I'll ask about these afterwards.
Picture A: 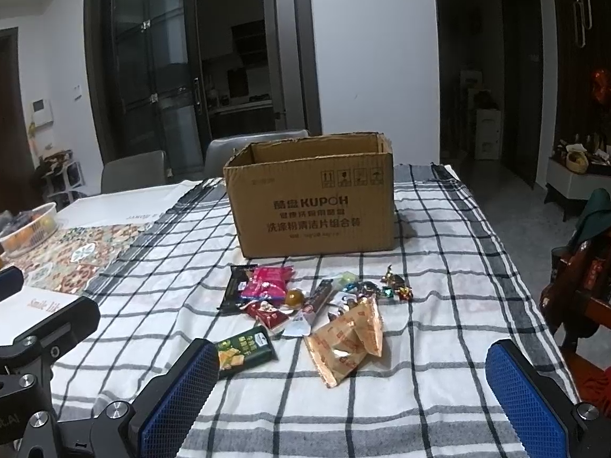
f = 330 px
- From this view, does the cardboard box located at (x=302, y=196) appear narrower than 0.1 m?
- no
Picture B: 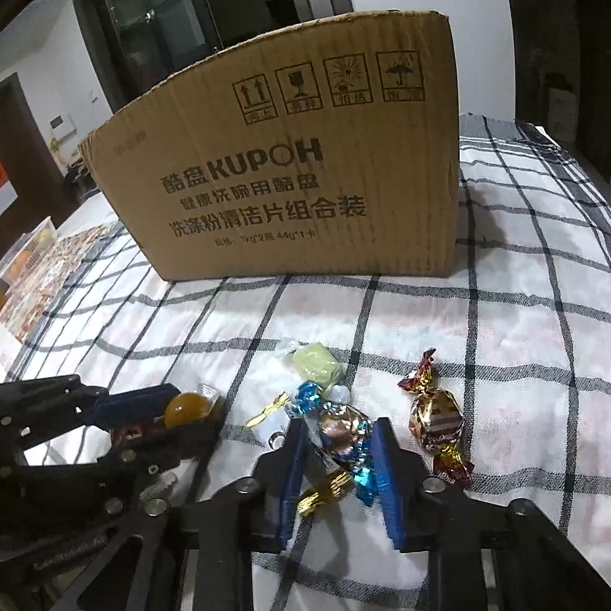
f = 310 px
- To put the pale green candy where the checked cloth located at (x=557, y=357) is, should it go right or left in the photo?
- right
